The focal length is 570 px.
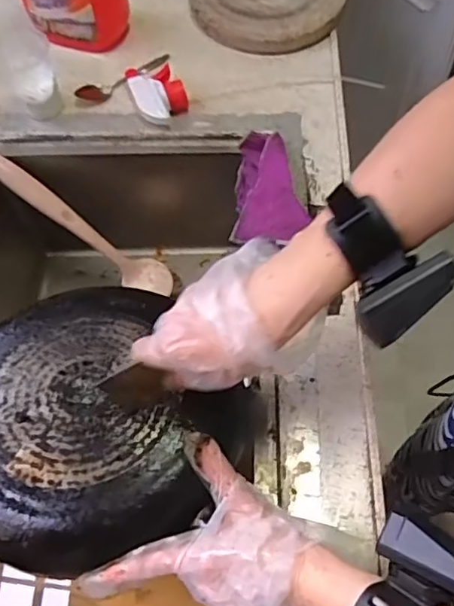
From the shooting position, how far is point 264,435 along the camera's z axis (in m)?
0.51

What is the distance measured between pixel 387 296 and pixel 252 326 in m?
0.09

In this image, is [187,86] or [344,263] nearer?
[344,263]

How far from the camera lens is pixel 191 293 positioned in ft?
1.35

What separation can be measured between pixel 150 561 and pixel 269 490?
0.388 feet

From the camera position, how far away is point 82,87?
74.2 centimetres

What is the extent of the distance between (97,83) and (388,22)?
709mm

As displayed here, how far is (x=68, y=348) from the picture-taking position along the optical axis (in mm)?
504

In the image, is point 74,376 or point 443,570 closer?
point 443,570

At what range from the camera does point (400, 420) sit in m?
1.48

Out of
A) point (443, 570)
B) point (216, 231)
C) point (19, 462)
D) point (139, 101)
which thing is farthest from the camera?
point (216, 231)

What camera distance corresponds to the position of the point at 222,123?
712 millimetres

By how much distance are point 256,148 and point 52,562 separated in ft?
1.54

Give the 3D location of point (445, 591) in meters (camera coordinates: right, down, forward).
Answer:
(0.136, 0.180, 0.331)

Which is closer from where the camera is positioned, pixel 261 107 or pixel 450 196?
pixel 450 196

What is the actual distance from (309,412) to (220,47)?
51.9 cm

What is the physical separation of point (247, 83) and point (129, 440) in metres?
0.51

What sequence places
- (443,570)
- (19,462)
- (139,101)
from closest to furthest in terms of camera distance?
(443,570) < (19,462) < (139,101)

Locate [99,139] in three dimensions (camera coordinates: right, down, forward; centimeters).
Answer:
(-14.8, -19.0, 72.0)

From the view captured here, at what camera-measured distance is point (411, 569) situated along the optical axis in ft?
1.13

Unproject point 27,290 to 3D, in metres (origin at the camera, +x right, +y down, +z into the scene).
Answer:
(-0.285, -0.012, 0.871)

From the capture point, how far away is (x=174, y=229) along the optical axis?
0.82 meters

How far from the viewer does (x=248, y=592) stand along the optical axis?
1.261ft
